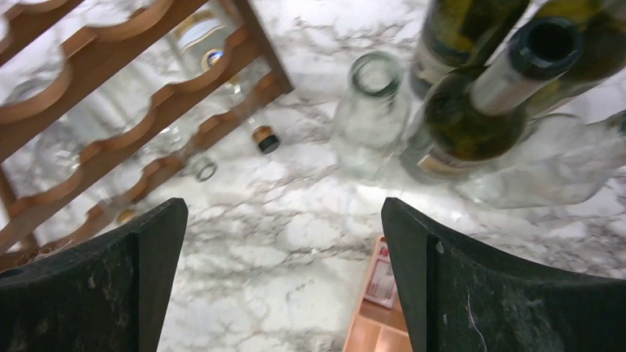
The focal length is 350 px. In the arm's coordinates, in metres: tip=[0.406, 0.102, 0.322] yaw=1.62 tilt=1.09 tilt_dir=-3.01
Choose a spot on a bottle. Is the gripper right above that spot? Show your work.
Bottle: at (471, 120)
Spot straight below the gripper: (336, 224)
Error right in the picture ≈ 0.108 m
Error up in the picture ≈ 0.062 m
Picture right, in the arm's axes = (cos(yaw), sin(yaw)) = (cos(1.62), sin(1.62)) = (-0.049, 0.999)
Picture up, in the arm's axes = (-sin(yaw), cos(yaw)) = (-0.999, -0.049)
Move = error right × picture right + error up × picture up = 0.108 × (-0.049, 0.999) + 0.062 × (-0.999, -0.049) = (-0.067, 0.105) m
New position = tip + move = (0.406, 0.102) + (-0.067, 0.105) = (0.339, 0.207) m
Length of the move = √((-0.067)² + 0.105²) = 0.125 m
Lined up (within 0.02 m)? 0.125 ≥ 0.02, so no
